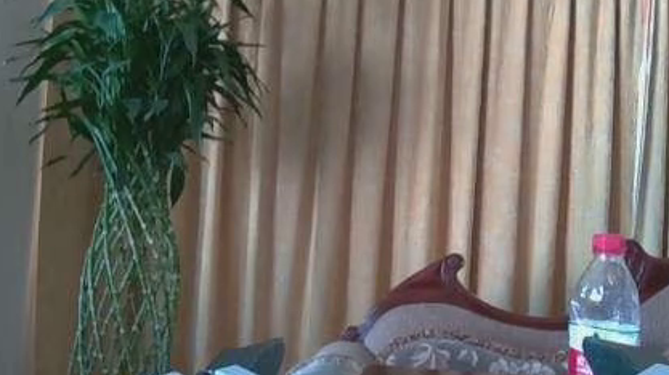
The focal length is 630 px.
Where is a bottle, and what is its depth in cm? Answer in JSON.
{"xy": [605, 300], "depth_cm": 60.1}
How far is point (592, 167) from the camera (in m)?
2.485
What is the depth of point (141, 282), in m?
2.024
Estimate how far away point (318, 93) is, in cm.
261.2
